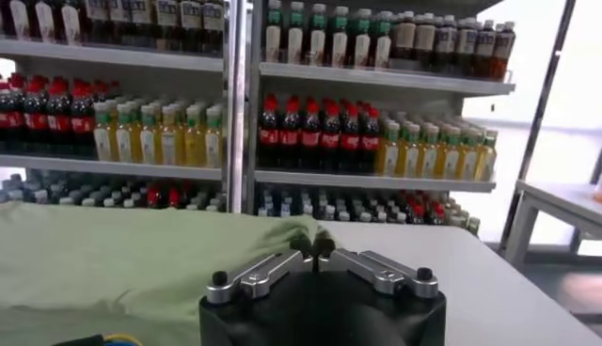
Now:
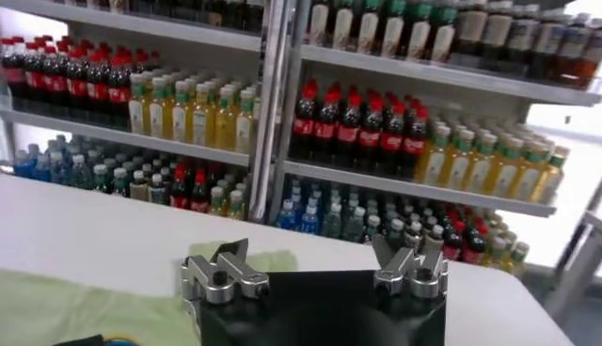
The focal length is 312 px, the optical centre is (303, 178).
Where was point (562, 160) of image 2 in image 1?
[493, 141]
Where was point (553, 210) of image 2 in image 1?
[494, 185]
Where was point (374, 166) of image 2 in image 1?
[338, 166]
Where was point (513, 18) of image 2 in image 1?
[436, 27]
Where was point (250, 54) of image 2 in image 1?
[212, 74]
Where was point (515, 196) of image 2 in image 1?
[462, 177]
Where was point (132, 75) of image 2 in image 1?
[95, 104]
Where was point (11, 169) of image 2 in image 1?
out of view
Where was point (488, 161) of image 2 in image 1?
[435, 149]
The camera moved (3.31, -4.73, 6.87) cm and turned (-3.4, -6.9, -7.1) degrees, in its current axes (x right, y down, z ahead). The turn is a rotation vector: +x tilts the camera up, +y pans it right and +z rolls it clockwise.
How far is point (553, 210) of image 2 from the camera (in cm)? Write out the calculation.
Same point in image 1: (494, 185)
Lens distortion: small
Without the rotation = (494, 185) rotated by (3.4, 6.9, 7.1) degrees = (548, 194)
Disparity in y = 194 - 210 = -16 px
Pixels from centre = 194 - 178 = 16 px
Depth = (focal length * move down - pixels from centre * move ahead) / disparity = (312 * (-4.73) - 16 * 6.87) / (-16) = (-1475.76 - 109.92) / (-16) = -1585.68 / (-16) = 99.1 cm
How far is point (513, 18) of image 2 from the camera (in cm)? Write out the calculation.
Same point in image 1: (436, 27)
Lens distortion: small
Without the rotation = (436, 27) rotated by (3.4, 6.9, 7.1) degrees = (509, 14)
Disparity in x = 509 - 513 = -4 px, too small to triangulate
Depth: about 86.6 cm
